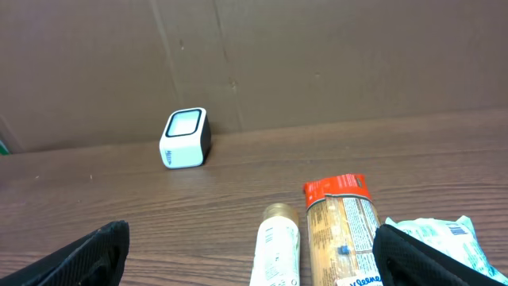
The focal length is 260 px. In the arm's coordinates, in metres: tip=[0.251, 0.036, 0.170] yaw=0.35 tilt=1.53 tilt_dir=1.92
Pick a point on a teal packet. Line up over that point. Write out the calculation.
Teal packet: at (444, 237)
Going straight down, the gripper lands: below the picture
Error right in the picture ~ 0.167 m
Error up in the picture ~ 0.116 m
Picture right, in the arm's axes = (cos(yaw), sin(yaw)) = (cos(0.35), sin(0.35)) = (0.939, 0.343)
Picture up, in the arm's axes = (-sin(yaw), cos(yaw)) = (-0.343, 0.939)
Move = error right * picture right + error up * picture up = 0.167 * (0.939, 0.343) + 0.116 * (-0.343, 0.939) = (0.117, 0.166) m
Goal = tip + move = (0.251, 0.036) + (0.117, 0.166) = (0.368, 0.202) m
Distance to move = sqrt(0.117**2 + 0.166**2) = 0.203 m
Lined up before the move (within 0.02 m)? 0.203 >= 0.02, so no
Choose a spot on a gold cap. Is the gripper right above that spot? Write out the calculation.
Gold cap: at (281, 212)
Going straight down, the gripper lands: below the picture
Error right in the picture ~ 0.010 m
Error up in the picture ~ 0.161 m
Picture right, in the arm's axes = (cos(yaw), sin(yaw)) = (cos(0.35), sin(0.35)) = (0.939, 0.343)
Picture up, in the arm's axes = (-sin(yaw), cos(yaw)) = (-0.343, 0.939)
Move = error right * picture right + error up * picture up = 0.010 * (0.939, 0.343) + 0.161 * (-0.343, 0.939) = (-0.046, 0.155) m
Goal = tip + move = (0.251, 0.036) + (-0.046, 0.155) = (0.205, 0.191) m
Distance to move = sqrt((-0.046)**2 + 0.155**2) = 0.162 m
Lined up (within 0.02 m)? 0.162 >= 0.02, so no
